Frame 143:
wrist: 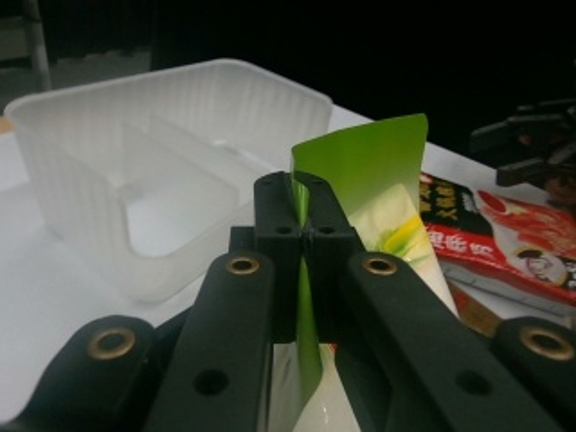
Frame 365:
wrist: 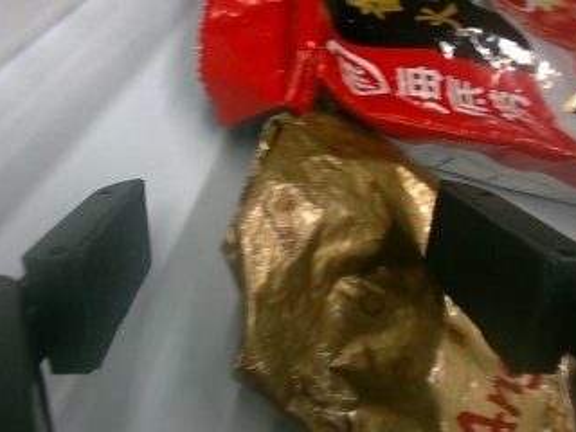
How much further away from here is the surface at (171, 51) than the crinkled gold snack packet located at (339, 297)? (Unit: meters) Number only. 0.059
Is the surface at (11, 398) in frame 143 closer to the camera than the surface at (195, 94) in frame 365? No
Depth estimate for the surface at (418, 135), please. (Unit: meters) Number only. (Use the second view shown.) 0.131
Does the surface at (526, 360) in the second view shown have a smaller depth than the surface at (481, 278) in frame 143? Yes
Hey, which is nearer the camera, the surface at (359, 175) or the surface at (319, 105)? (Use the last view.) surface at (359, 175)
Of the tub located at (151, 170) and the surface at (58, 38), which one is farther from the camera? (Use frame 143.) surface at (58, 38)
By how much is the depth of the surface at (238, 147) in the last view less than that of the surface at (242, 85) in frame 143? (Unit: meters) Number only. 0.268
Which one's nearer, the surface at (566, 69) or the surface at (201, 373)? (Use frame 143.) surface at (201, 373)
